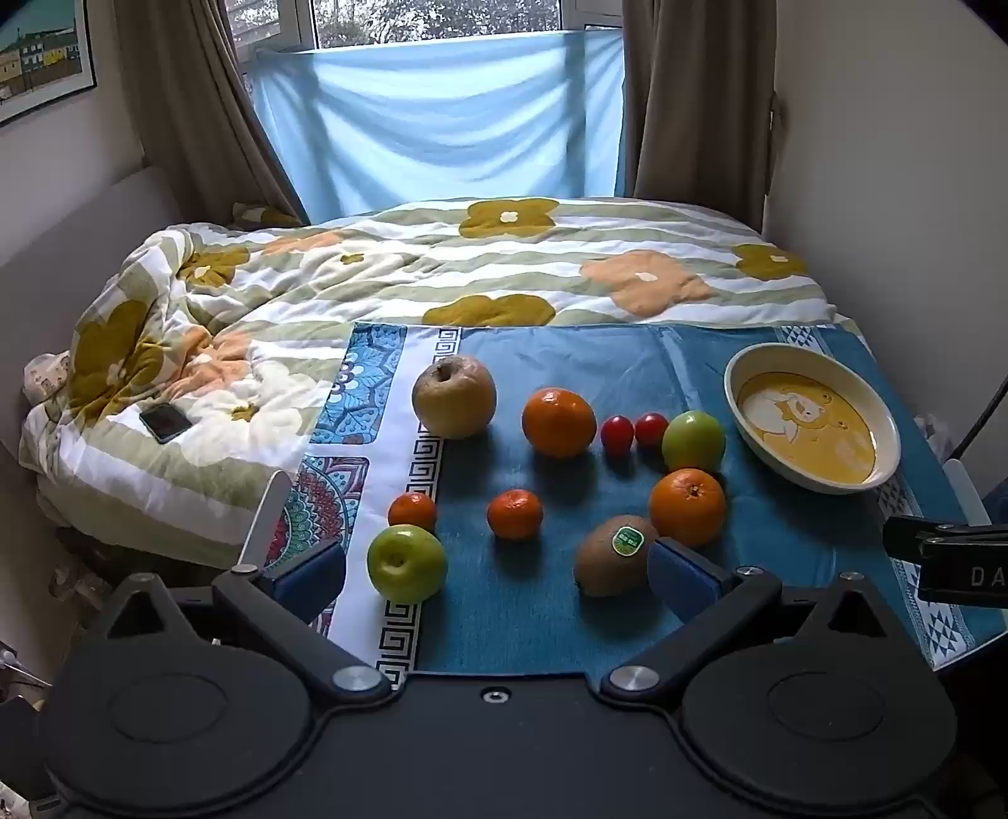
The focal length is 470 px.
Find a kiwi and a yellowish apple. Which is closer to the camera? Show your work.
Kiwi: pixel (610, 555), depth ≈ 29.3 cm
Yellowish apple: pixel (454, 397), depth ≈ 38.1 cm
Compare the depths: 29.3 < 38.1
Closer to the camera: kiwi
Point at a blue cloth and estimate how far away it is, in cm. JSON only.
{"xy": [567, 624], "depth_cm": 29.7}
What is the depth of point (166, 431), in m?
0.730
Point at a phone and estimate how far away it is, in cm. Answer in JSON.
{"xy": [166, 422], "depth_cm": 75.5}
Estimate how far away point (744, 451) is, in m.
0.384
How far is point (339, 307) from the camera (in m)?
0.993
